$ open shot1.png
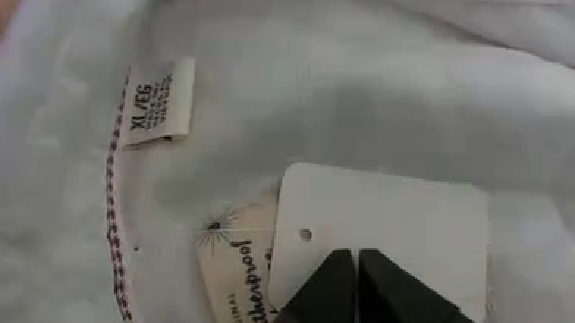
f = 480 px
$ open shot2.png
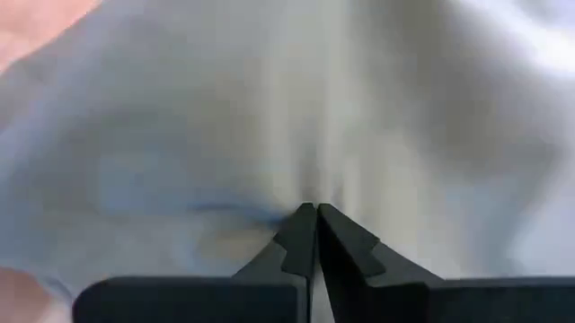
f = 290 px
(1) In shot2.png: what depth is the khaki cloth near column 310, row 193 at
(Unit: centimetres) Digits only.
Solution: 11.2
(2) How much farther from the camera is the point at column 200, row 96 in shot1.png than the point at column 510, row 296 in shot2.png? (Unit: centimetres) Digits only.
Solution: 8.1
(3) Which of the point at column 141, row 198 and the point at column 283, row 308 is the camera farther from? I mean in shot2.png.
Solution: point at column 141, row 198
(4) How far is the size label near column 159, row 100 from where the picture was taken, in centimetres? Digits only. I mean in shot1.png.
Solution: 11.5
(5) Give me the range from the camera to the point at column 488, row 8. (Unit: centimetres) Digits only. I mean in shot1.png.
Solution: 11.8
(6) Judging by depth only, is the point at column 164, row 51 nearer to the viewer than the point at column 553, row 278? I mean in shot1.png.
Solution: No.
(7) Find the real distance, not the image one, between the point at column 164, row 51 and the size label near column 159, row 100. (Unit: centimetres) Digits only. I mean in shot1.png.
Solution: 1.5
